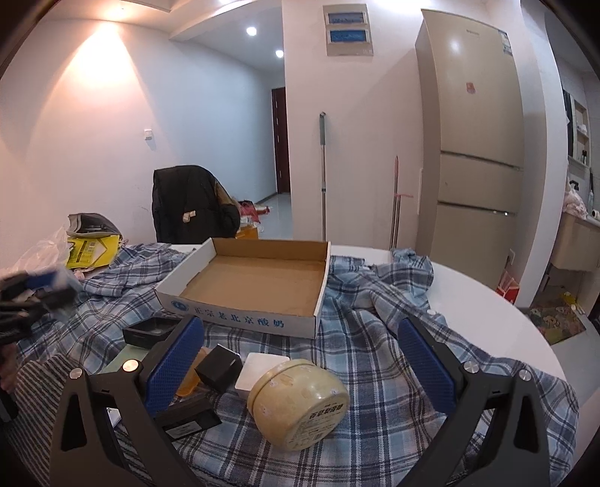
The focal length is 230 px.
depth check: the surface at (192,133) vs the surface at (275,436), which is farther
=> the surface at (192,133)
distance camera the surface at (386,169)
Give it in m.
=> 1.40 metres
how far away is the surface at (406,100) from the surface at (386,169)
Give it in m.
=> 0.52 metres
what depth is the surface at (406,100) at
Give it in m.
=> 1.16 metres
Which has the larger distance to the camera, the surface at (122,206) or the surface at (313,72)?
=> the surface at (122,206)
